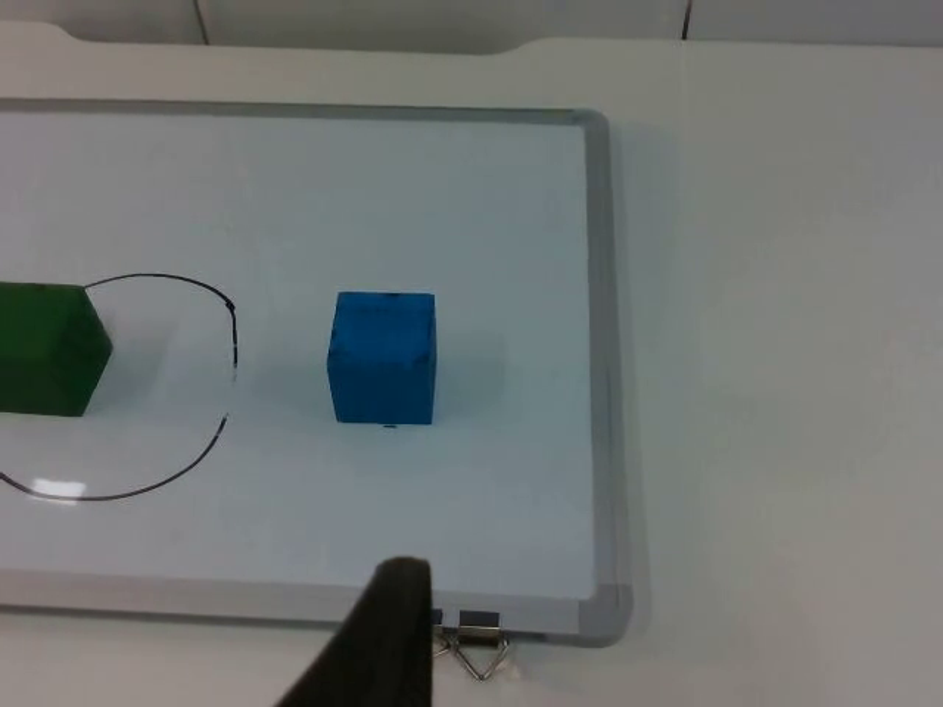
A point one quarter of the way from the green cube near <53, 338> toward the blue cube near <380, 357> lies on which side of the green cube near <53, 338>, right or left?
right

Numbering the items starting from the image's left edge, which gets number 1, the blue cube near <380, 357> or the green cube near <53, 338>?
the green cube

